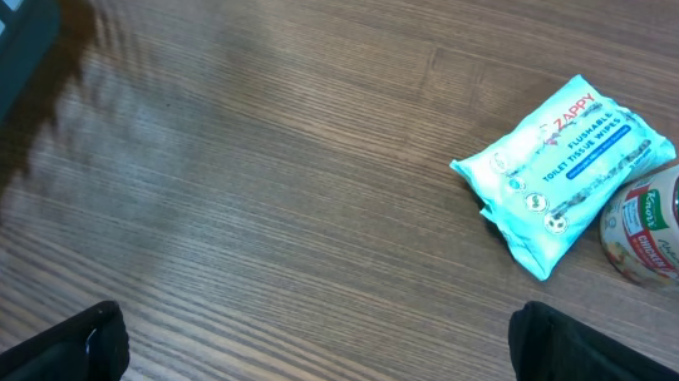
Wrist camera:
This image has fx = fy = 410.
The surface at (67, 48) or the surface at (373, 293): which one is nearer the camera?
The surface at (373, 293).
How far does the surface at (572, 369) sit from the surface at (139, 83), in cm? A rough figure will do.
Approx. 30 centimetres.
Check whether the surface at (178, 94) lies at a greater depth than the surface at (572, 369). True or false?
True.
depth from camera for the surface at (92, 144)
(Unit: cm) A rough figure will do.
Approx. 27 centimetres.
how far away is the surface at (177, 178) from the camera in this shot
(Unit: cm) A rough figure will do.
Approx. 27 centimetres.
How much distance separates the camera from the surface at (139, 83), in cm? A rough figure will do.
Approx. 28 centimetres.
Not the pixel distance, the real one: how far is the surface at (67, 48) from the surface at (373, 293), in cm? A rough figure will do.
Approx. 28 centimetres.
